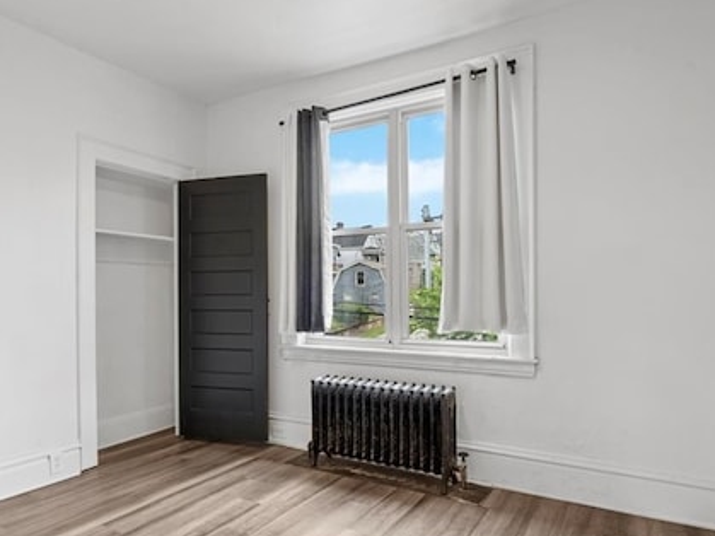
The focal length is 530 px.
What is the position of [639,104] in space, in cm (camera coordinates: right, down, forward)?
(152, -88, 307)

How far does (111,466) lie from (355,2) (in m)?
3.45

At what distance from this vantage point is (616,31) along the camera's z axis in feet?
10.4

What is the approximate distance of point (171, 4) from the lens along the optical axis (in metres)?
3.07

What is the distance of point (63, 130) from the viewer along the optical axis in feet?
11.4

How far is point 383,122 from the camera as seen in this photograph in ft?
13.1

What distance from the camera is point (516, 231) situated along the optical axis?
3.26m

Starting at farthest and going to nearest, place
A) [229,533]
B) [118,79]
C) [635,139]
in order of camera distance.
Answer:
[118,79]
[635,139]
[229,533]

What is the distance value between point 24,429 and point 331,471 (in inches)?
79.0

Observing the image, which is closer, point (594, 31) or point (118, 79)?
point (594, 31)

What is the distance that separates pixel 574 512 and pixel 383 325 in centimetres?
169

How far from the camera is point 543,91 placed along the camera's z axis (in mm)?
3325

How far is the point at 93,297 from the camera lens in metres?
3.61

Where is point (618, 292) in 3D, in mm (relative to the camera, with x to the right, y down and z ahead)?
(1445, 148, 3069)

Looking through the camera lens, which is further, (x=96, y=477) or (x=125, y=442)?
(x=125, y=442)

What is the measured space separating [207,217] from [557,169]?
2.67m

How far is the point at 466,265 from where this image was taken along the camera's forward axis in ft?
11.0

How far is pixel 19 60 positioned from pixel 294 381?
2.90 meters

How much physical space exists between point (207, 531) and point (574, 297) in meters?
2.42

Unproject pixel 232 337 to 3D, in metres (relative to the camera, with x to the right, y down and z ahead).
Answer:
(-1.03, 0.57, 4.23)

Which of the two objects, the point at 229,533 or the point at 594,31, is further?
the point at 594,31

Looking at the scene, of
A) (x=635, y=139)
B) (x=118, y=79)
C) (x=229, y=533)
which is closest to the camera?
(x=229, y=533)

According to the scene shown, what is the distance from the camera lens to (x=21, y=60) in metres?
3.22
